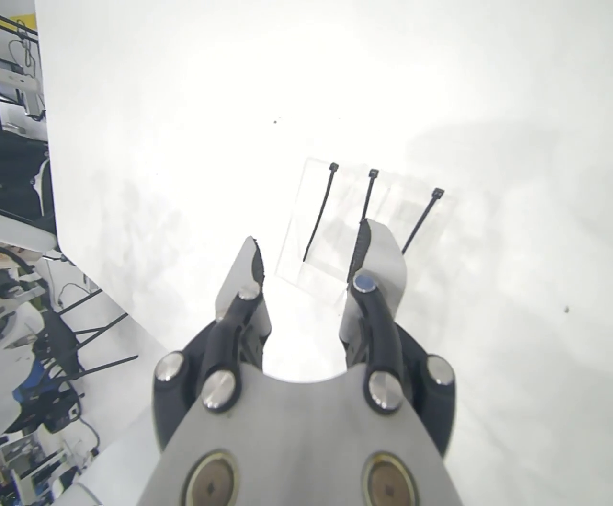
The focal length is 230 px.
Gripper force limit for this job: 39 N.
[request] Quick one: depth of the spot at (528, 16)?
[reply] Around 4.5 in
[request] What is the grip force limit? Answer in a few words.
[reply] 39 N
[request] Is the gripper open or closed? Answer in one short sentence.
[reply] The gripper is open.
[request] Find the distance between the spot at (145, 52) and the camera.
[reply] Around 10.1 in
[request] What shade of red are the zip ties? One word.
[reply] Black
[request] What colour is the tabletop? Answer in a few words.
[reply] White
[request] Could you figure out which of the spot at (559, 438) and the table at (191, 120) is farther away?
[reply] The table at (191, 120)
